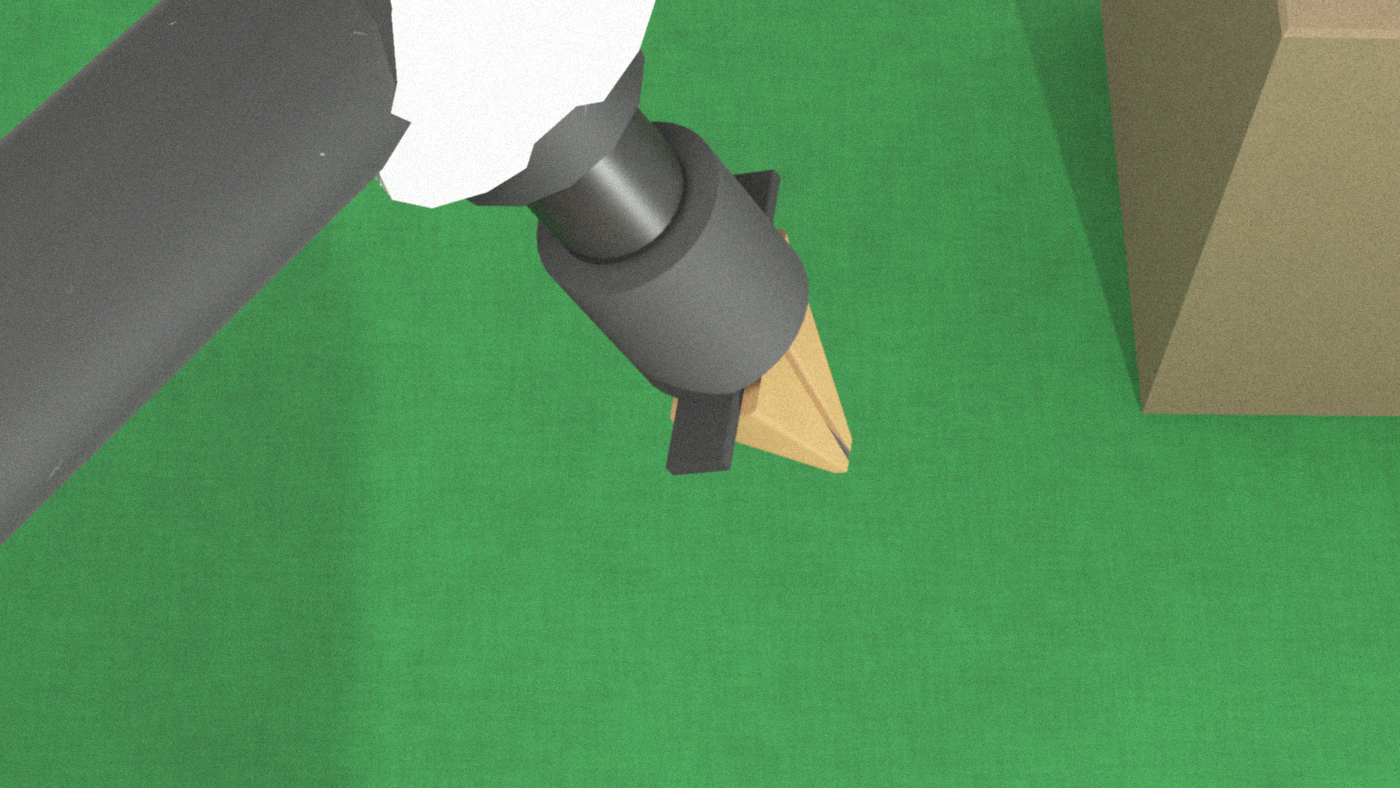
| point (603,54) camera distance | 0.89 m |
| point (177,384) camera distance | 2.41 m |
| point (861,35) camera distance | 2.60 m |
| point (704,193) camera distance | 0.98 m |
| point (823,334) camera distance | 2.46 m |
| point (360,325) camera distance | 2.44 m |
